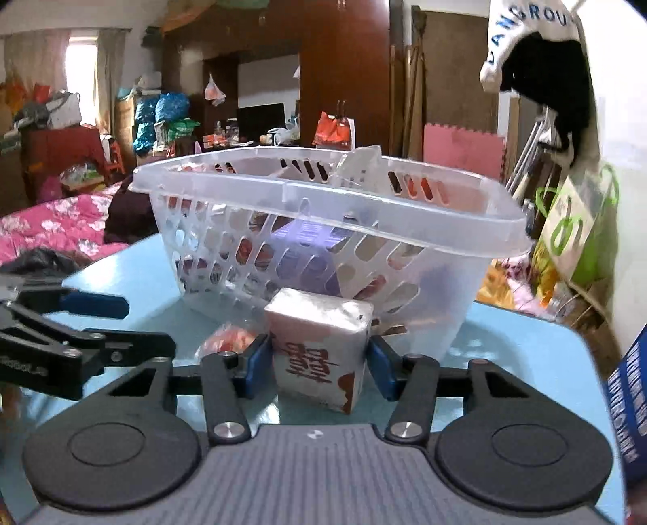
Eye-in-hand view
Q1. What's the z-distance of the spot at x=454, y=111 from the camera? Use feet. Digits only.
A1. 7.3

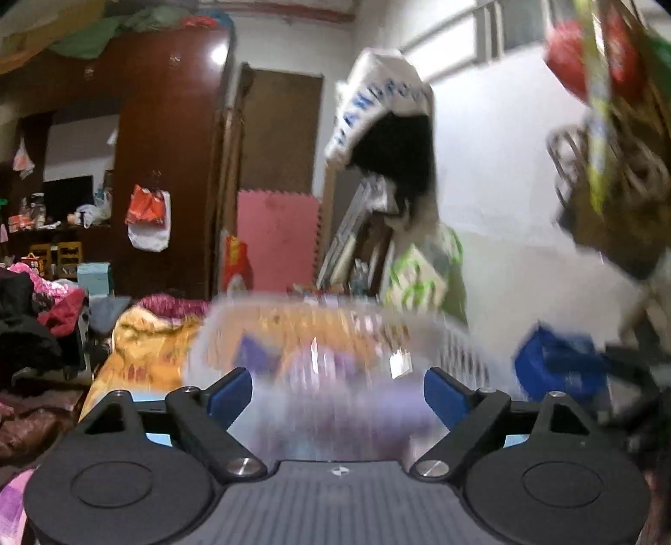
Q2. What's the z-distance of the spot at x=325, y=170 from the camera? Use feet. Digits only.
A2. 9.5

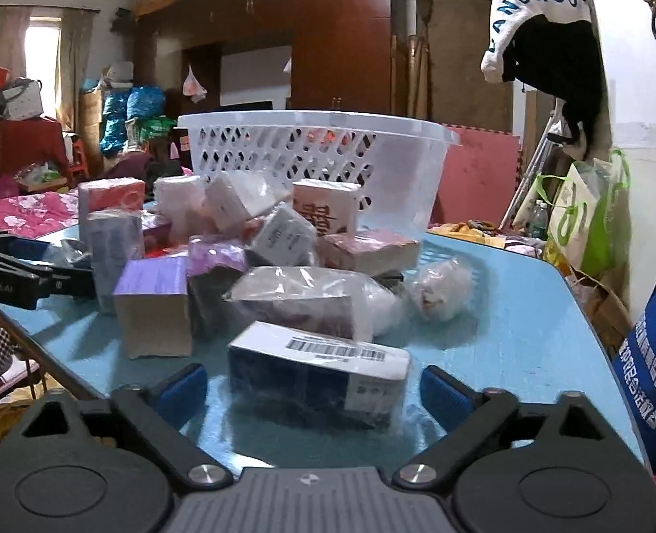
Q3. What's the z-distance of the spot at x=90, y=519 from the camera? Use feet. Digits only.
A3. 0.1

